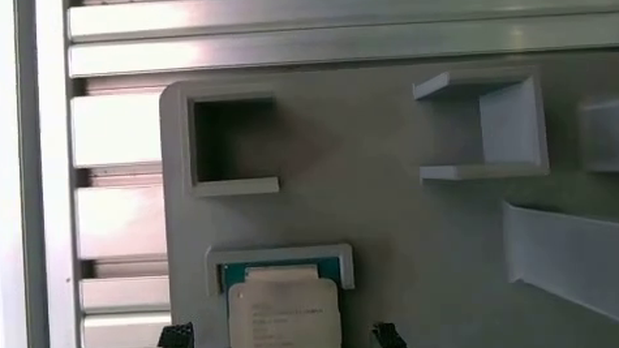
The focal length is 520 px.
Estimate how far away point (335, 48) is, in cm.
22.6
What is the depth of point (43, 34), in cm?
22.9
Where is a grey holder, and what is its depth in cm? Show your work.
Pixel: (506, 94)
Edges: (477, 69), (484, 177)
Span in pixels = sqrt((484 - 477)**2 + (177 - 69)**2) = 108 px
Actual span ~ 3.8 cm
Distance = focal length * actual span / span in pixels = 520 * 3.8 / 108 = 18.3 cm
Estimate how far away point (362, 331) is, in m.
0.214
